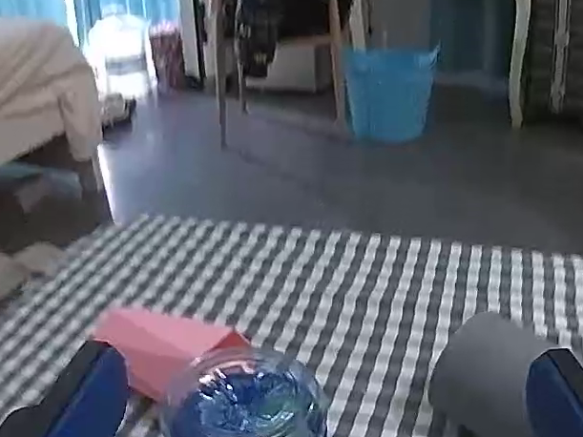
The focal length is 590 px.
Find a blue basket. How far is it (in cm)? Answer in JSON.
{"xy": [385, 82], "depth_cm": 209.9}
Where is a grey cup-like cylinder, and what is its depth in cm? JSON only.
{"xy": [480, 375], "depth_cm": 31.3}
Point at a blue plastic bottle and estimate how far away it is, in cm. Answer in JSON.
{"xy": [246, 431], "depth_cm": 21.8}
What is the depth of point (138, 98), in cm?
289.5
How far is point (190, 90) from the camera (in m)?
2.967
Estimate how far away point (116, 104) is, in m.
2.558
